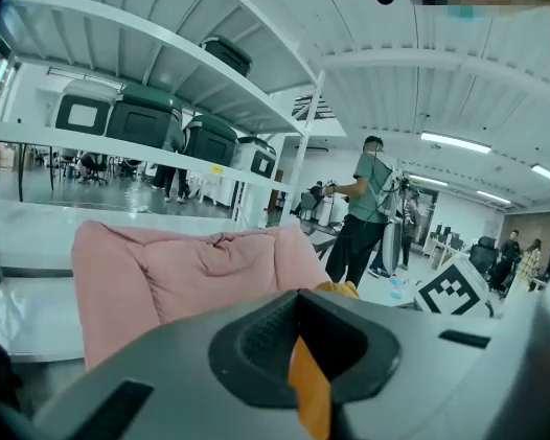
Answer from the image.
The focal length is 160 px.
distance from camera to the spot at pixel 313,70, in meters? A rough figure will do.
Estimated at 1.46 m.
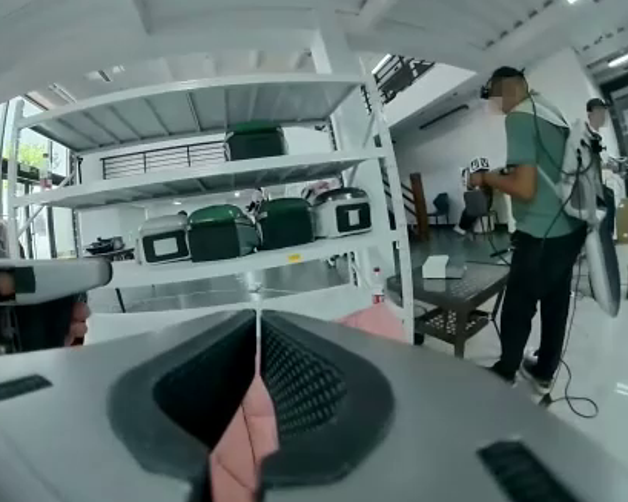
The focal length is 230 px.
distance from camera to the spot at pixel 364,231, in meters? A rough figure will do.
Estimated at 1.28 m.
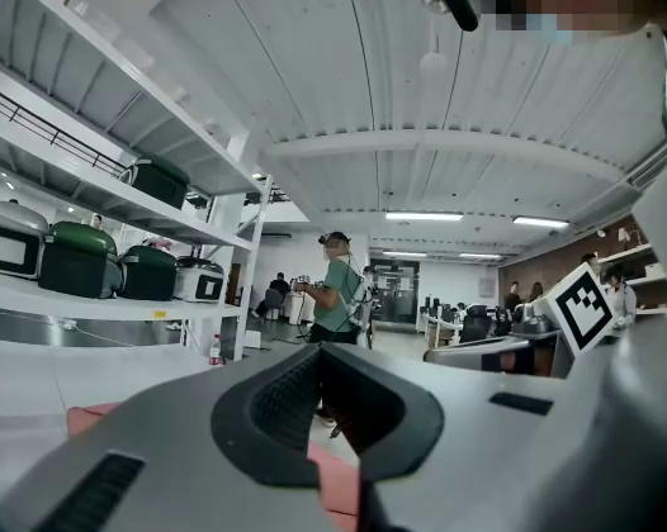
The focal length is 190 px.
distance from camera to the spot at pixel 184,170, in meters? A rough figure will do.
Estimated at 0.94 m.
